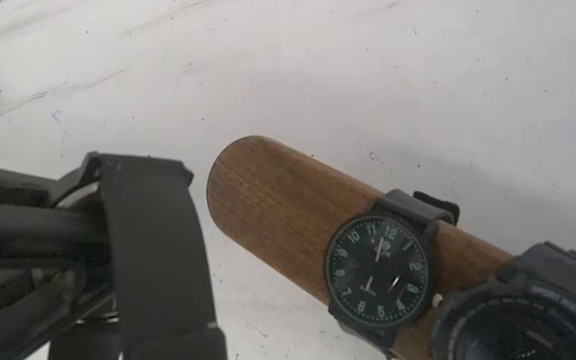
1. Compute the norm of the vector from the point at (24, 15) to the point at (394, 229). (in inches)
23.6
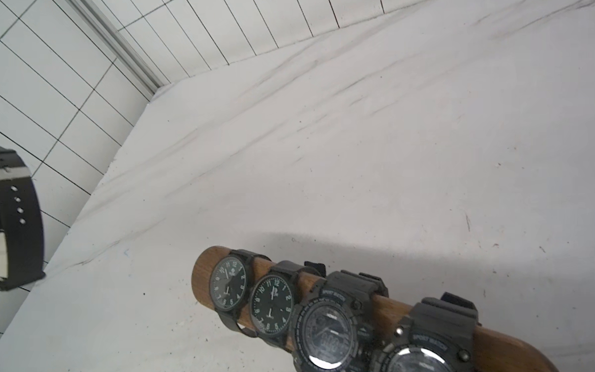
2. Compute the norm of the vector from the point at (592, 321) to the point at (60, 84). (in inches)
35.8
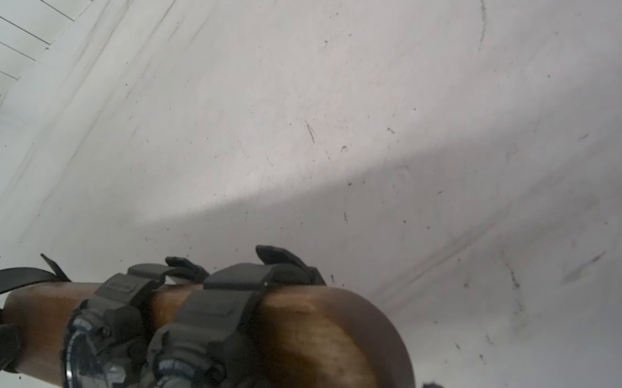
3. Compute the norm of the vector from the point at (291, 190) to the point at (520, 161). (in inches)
4.6
